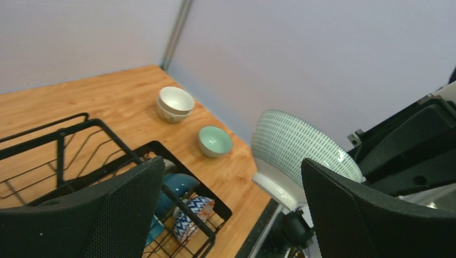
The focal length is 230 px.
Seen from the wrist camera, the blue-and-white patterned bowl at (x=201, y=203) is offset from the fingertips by 2.6 in left.
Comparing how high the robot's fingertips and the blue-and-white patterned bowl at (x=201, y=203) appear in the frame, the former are higher.
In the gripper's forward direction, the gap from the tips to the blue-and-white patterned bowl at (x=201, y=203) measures 4.7 in.
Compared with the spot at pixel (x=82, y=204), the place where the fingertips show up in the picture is higher.
